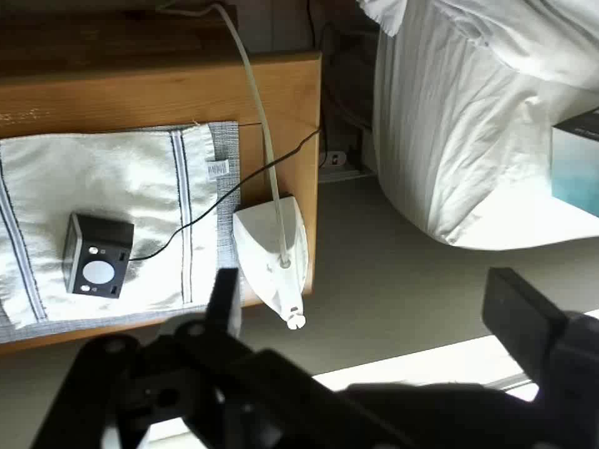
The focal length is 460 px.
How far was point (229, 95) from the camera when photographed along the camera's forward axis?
60.2cm

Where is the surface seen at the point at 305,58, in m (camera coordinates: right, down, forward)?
(0.007, -0.220, 0.608)

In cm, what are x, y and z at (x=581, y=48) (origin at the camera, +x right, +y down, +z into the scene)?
(42.1, -26.4, 70.8)

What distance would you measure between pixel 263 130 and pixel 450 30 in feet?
1.22

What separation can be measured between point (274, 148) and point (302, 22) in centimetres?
71.6

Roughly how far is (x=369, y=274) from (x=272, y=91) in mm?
513

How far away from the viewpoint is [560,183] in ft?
2.69

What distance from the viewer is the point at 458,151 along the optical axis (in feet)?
2.64

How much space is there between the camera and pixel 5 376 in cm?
71.8

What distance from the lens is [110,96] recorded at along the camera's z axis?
559mm

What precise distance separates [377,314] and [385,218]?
0.35 m

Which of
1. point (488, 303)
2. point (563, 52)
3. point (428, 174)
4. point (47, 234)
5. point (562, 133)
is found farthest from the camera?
point (428, 174)

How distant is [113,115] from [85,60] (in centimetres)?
10.1

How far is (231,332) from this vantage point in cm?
13.2

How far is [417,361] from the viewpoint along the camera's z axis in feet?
2.73

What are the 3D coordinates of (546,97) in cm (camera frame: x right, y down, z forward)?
(39.4, -20.3, 75.3)

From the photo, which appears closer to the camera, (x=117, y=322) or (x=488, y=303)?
(x=488, y=303)

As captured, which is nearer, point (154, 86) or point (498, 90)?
point (154, 86)

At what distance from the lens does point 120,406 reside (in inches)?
3.50

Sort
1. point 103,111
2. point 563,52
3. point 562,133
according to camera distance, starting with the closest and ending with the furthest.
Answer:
point 103,111 < point 563,52 < point 562,133

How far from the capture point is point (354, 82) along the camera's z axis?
1.31 metres

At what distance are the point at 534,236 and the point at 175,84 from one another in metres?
0.75

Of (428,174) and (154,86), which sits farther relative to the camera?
(428,174)
